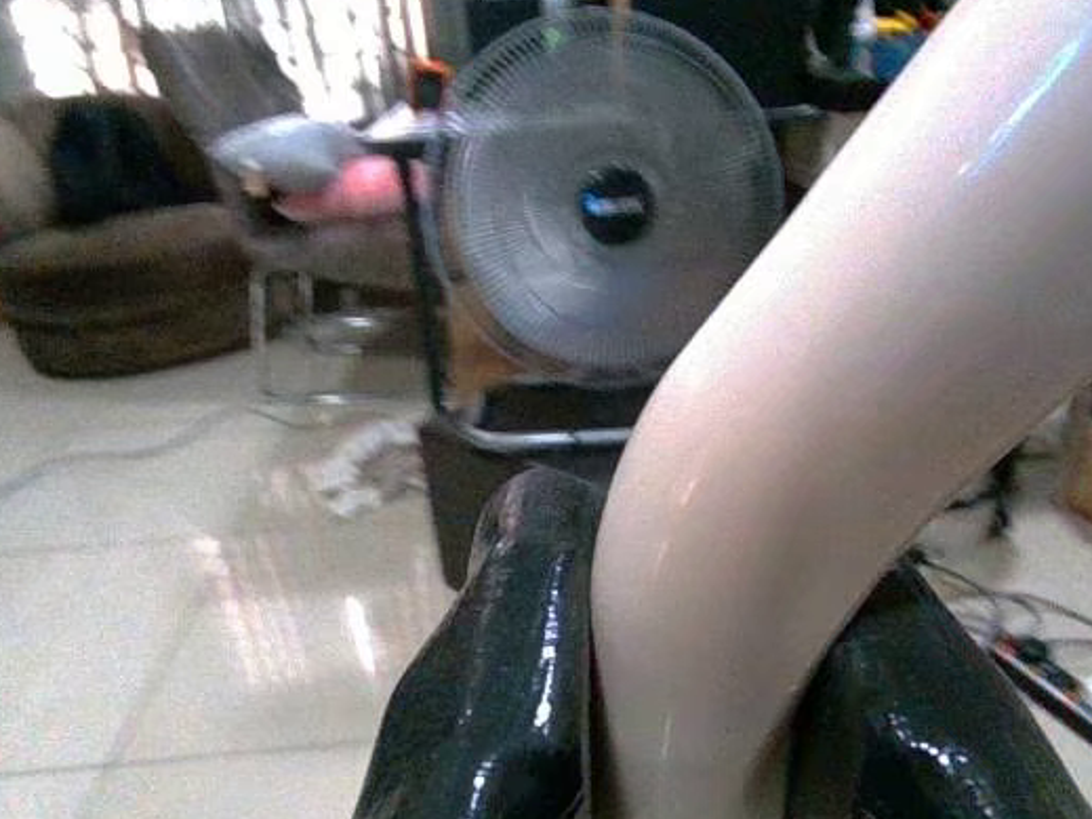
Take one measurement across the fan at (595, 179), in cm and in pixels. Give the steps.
True size: about 41.1 cm
Endpoints: (478, 323), (704, 45)
Size in the image = sqrt((704 - 478)^2 + (323 - 45)^2) = 358 px
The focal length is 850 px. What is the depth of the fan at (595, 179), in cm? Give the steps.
Depth = focal length * true size / size in the image = 850 * 41.1 / 358 = 97.6 cm
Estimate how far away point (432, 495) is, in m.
1.218
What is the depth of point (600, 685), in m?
0.070
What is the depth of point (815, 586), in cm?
6.1
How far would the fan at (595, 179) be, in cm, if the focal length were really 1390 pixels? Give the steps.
Depth = focal length * true size / size in the image = 1390 * 41.1 / 358 = 159.6 cm
